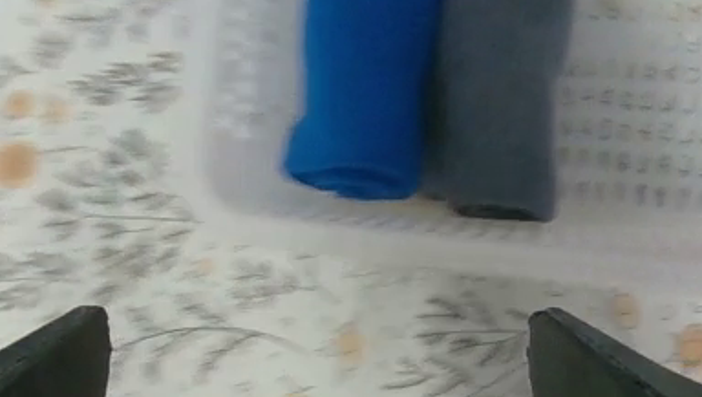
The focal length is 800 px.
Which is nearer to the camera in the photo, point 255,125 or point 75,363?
point 75,363

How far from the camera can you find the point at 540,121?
0.36 m

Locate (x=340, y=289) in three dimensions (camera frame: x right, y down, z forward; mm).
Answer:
(-6, 49, 423)

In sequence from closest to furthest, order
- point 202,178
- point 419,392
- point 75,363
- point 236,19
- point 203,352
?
point 75,363
point 202,178
point 236,19
point 419,392
point 203,352

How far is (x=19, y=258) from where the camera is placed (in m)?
0.47

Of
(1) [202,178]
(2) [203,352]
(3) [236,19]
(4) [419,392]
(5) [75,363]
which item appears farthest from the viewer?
(2) [203,352]

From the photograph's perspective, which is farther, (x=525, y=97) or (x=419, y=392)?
(x=419, y=392)

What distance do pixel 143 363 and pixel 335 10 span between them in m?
0.22

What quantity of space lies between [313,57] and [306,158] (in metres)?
0.05

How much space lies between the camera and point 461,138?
0.36m

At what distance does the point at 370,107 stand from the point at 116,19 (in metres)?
0.21

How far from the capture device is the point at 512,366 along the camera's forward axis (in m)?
0.40

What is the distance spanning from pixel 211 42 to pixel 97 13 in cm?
17.2

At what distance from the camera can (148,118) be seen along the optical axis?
0.47 meters

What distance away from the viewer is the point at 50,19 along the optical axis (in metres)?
0.49

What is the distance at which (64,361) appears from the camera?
12.1cm

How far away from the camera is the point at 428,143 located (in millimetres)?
368

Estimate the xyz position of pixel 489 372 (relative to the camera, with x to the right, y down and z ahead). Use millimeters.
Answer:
(69, 88, 400)

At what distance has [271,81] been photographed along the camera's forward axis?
38.7 cm

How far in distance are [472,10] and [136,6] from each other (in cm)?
22.1

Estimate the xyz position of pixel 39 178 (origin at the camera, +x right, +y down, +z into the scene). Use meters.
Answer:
(-0.189, -0.012, 0.474)

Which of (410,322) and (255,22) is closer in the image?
(255,22)

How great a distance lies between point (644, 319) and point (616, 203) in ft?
0.19
